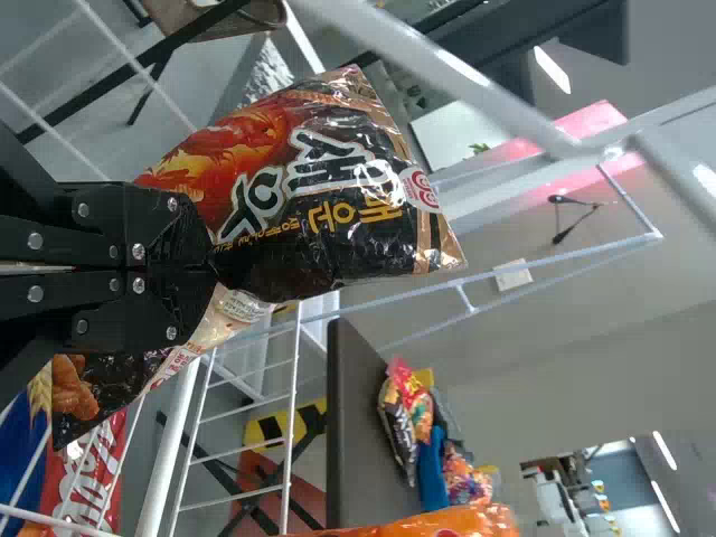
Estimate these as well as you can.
Q1. Between the spot at pixel [141, 305] and the spot at pixel [639, 335], how far is it (cm)?
A1. 149.4 centimetres

Q2. How far from the spot at pixel [695, 115] is the spot at pixel [161, 216] (cm)?
A2. 29.5 centimetres

Q3. Checking: how far is the spot at pixel [695, 115] from my camera right now (cm)?
A3. 25.8 centimetres

Q4. Need to know if the spot at pixel [431, 72] is further from the camera than the spot at pixel [689, 309].
A4. No

Q5. Distance of the spot at pixel [639, 335] from the lens (cm)?
A5. 131.1 centimetres

Q6. How much distance lies between the spot at pixel [689, 309] and the spot at pixel [431, 72], point to point (cm)?
A6. 136.1 centimetres

Q7. Which sits closer to the camera, the spot at pixel [382, 481] or the spot at pixel [161, 216], in this frame?
A7. The spot at pixel [161, 216]

Q8. How far into the scene is the spot at pixel [141, 305], counting from the camera (cm)?
A8. 13.0 centimetres

